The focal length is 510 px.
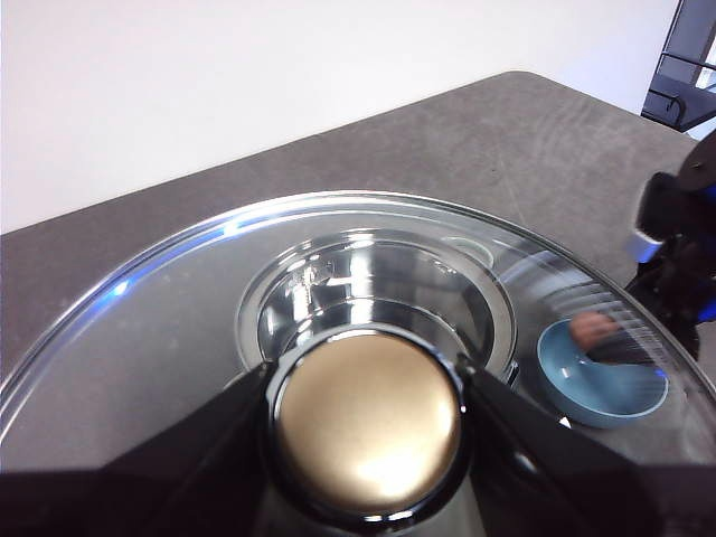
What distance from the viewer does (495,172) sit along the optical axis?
2.776ft

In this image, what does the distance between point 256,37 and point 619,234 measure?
62.5 cm

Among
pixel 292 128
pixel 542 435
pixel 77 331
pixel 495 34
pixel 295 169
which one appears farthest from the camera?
pixel 495 34

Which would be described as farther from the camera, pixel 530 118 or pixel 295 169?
pixel 530 118

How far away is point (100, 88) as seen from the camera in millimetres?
720

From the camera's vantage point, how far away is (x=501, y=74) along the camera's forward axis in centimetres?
117.0

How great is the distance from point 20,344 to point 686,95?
2044mm

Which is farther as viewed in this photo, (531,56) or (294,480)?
(531,56)

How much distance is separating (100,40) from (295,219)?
63.9 cm

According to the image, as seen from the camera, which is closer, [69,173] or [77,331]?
[77,331]

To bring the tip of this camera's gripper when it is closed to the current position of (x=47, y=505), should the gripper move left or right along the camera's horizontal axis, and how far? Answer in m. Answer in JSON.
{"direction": "left", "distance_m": 0.033}

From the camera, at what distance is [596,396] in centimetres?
50.2

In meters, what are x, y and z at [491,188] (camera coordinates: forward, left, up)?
(0.813, -0.201, 0.129)

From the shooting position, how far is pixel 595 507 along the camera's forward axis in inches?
2.55

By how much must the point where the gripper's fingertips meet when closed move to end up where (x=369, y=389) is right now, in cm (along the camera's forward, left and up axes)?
(-2.8, -0.1, 0.2)

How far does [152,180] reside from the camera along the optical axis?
0.841 meters

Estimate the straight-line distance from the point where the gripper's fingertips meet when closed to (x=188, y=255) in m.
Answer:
0.109

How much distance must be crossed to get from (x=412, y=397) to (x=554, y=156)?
866 mm

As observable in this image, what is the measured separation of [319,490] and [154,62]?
792 mm

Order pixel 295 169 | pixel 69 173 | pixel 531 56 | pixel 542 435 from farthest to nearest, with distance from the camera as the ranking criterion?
pixel 531 56 → pixel 295 169 → pixel 69 173 → pixel 542 435

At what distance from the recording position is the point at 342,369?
0.108 metres

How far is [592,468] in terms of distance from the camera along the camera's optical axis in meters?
0.077

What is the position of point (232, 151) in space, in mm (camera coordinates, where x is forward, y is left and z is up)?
(897, 236, 207)

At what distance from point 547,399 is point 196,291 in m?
0.416

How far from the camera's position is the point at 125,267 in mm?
195

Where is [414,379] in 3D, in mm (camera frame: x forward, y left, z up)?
(107, -10, -23)

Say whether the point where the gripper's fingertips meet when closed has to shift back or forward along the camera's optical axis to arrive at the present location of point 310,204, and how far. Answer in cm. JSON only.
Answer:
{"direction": "forward", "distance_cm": 8.9}
